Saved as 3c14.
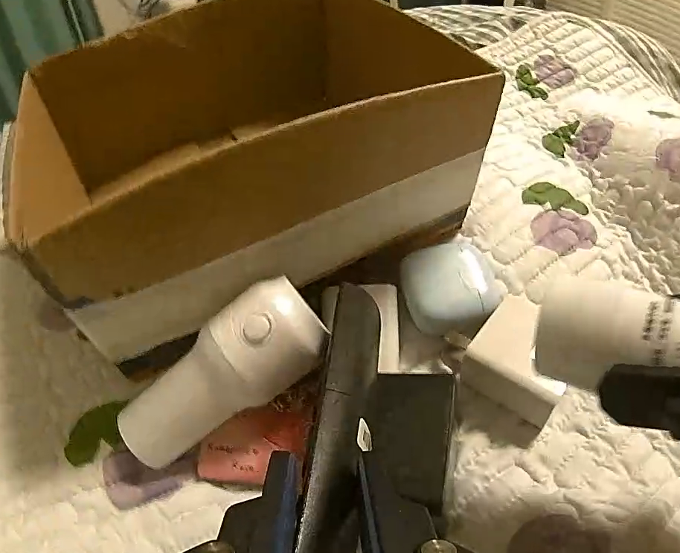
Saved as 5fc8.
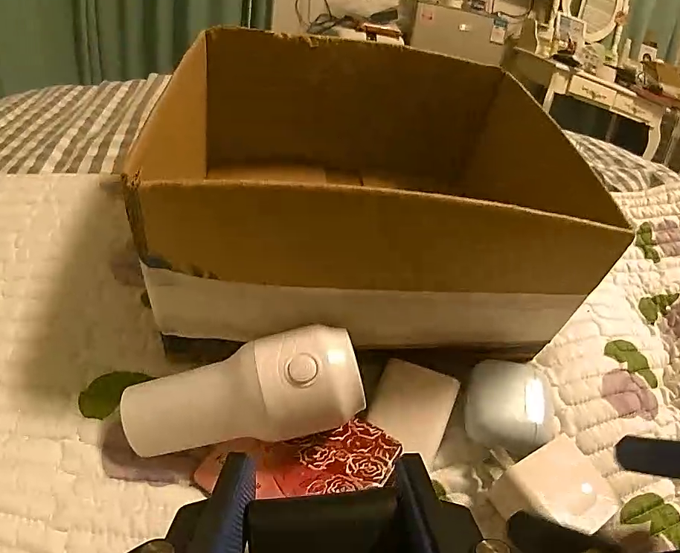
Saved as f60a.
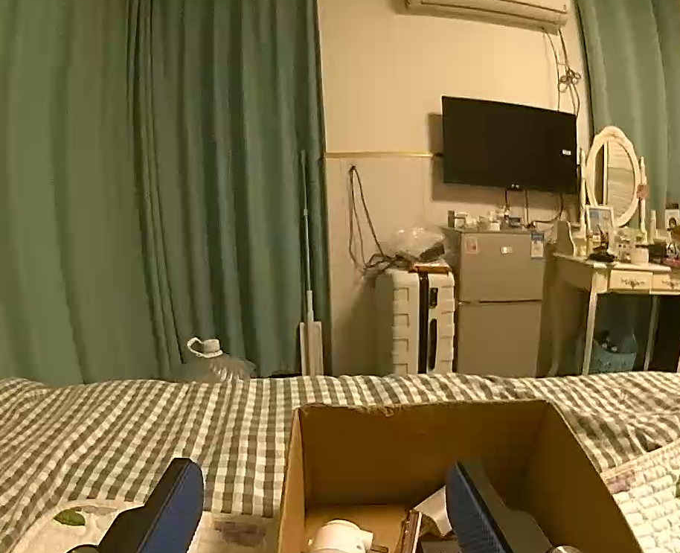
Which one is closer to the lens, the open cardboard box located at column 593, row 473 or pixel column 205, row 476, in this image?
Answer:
the open cardboard box located at column 593, row 473
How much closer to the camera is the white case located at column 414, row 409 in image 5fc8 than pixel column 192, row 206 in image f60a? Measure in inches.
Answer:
77.2 in
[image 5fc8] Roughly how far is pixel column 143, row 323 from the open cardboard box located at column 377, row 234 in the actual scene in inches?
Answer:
5.4 in
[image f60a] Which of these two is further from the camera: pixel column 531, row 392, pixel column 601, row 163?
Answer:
pixel column 601, row 163
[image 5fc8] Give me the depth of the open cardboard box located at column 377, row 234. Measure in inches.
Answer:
6.5 in
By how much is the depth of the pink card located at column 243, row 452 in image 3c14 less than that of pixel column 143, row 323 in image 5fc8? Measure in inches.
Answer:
1.6 in
